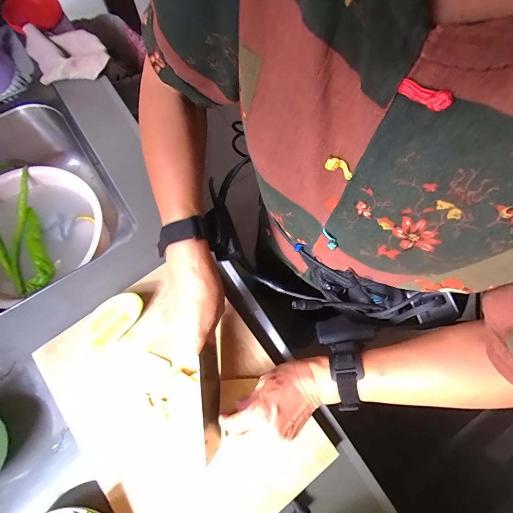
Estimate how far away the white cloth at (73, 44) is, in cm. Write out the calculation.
Edges: (28, 54), (108, 54)
Real span ≈ 16.6 cm
Span in the image = 108 - 28 = 80 px
Focal length ≈ 290 px
Depth = focal length * real span / span in the image = 290 * 16.6 / 80 = 60.2 cm
